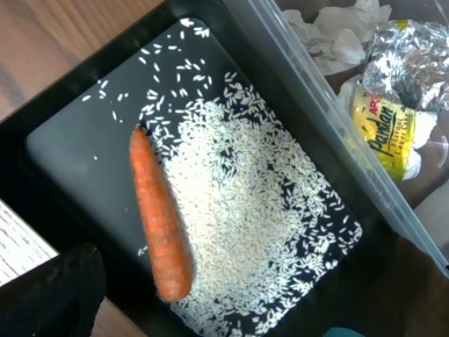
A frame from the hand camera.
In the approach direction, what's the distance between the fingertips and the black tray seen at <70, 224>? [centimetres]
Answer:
about 14.3 centimetres
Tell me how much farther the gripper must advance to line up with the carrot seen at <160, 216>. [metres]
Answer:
about 0.146 metres
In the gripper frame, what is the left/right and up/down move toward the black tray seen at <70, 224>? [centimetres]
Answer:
14.9 centimetres left and 11.1 centimetres down
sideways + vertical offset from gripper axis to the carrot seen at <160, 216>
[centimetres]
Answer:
8.3 centimetres left and 10.5 centimetres down
